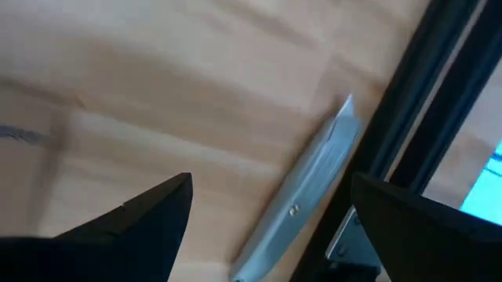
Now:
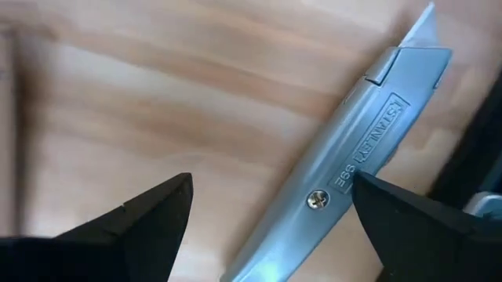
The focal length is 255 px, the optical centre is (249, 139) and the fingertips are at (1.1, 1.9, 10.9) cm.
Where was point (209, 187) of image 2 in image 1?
[208, 214]
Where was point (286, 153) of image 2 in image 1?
[265, 189]
